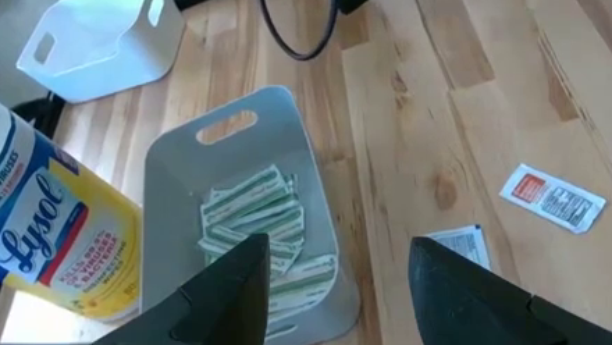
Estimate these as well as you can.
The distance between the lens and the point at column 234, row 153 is 0.414 m.
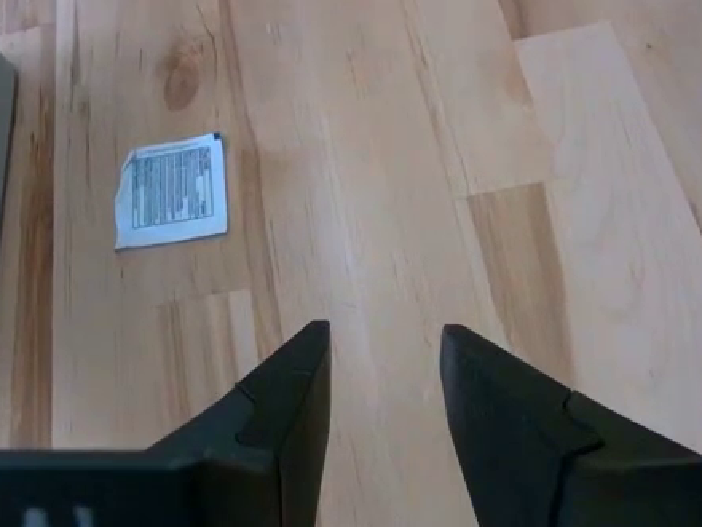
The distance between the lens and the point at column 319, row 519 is 0.183 m.
